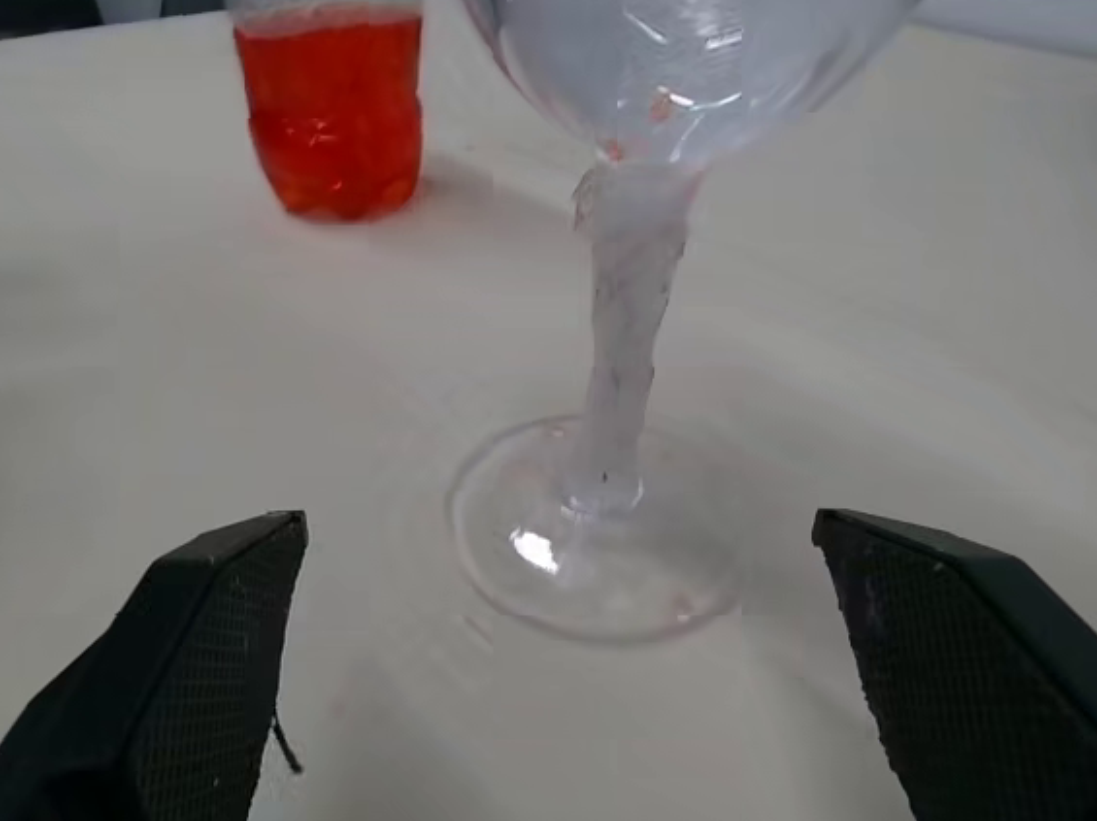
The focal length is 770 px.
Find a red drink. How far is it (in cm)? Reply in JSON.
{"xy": [331, 72], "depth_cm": 27.5}
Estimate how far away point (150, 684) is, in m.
0.061
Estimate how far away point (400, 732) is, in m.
0.145
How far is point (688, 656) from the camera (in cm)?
16.0
